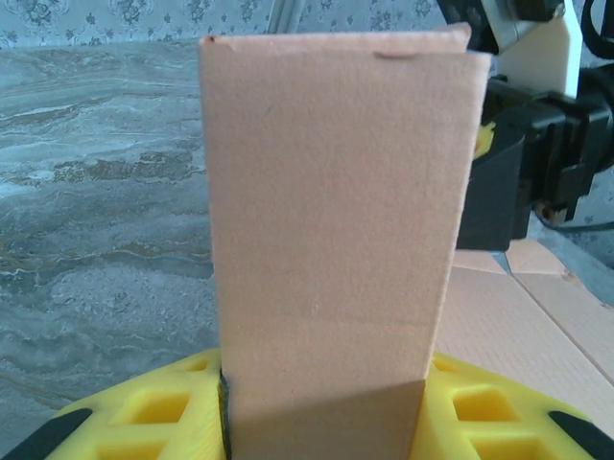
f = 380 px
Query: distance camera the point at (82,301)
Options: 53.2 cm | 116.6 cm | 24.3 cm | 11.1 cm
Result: 24.3 cm
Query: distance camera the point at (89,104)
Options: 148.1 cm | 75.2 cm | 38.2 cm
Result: 38.2 cm
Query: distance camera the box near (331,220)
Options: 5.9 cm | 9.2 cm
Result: 5.9 cm
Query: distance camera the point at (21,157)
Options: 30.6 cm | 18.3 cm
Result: 30.6 cm
